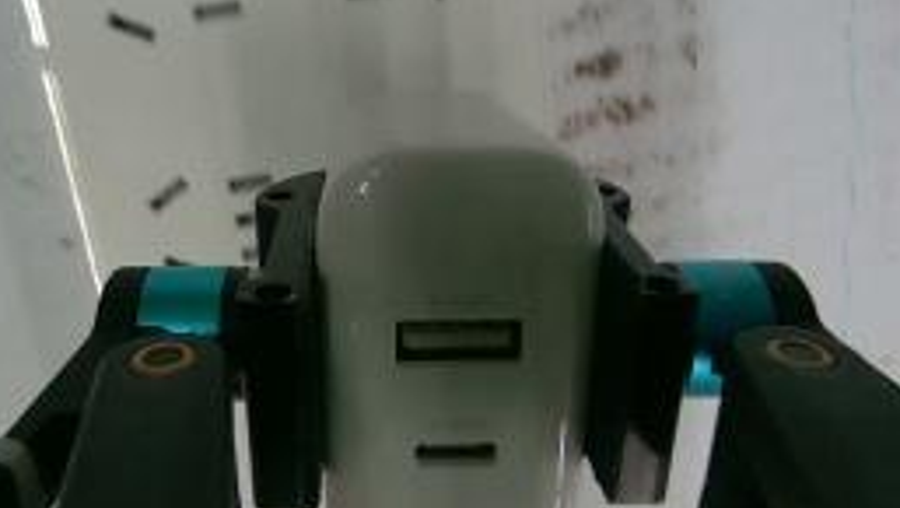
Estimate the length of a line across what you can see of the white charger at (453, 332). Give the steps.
True size ≈ 2.9 cm
Edges: (327, 321), (588, 345)
Size in pixels = √((588 - 327)² + (345 - 321)²) = 262 px
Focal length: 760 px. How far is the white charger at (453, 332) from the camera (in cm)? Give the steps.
Distance from the camera = focal length · true size / size in pixels = 760 · 2.9 / 262 = 8.4 cm
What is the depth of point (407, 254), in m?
0.081
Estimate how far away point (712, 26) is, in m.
0.166
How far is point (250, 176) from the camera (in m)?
0.133
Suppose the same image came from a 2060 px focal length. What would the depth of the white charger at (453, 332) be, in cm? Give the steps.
Distance from the camera = focal length · true size / size in pixels = 2060 · 2.9 / 262 = 22.8 cm
